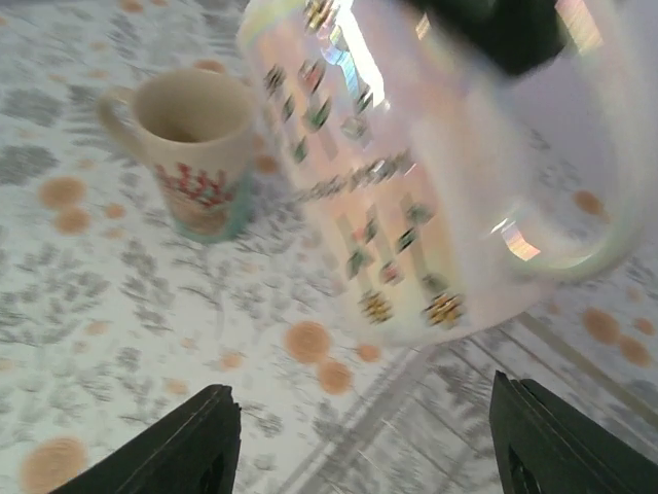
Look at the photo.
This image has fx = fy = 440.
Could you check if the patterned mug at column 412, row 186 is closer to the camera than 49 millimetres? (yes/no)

No

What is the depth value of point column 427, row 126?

The estimated depth of point column 427, row 126 from the camera is 117 millimetres.

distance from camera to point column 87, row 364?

The distance from the camera to point column 87, row 364 is 370 millimetres.

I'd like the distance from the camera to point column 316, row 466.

From the viewpoint of this photo, point column 316, row 466 is 341 millimetres away.

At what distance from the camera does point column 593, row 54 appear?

The estimated depth of point column 593, row 54 from the camera is 84 millimetres.

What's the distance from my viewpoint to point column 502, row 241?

From where the picture was taken, point column 502, row 241 is about 122 millimetres away.

